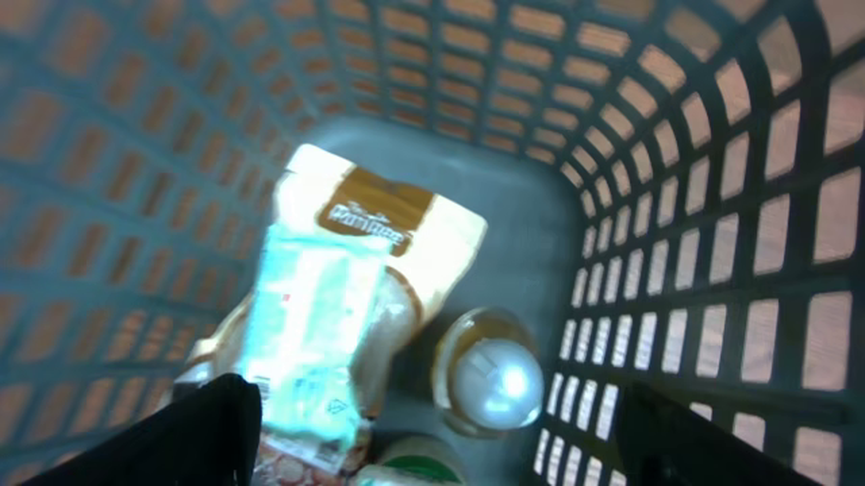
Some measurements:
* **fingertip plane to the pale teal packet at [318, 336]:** 138 millimetres
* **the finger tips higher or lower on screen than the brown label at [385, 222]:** lower
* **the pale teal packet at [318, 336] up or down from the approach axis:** down
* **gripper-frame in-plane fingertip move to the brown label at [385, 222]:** 33 millimetres left; 48 millimetres down
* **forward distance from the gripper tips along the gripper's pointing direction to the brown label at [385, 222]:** 210 millimetres
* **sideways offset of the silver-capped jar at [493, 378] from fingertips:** 21 millimetres right
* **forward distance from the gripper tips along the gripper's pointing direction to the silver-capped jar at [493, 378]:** 45 millimetres
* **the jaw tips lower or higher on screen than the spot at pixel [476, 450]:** higher
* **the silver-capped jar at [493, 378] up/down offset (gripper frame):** 36 millimetres down
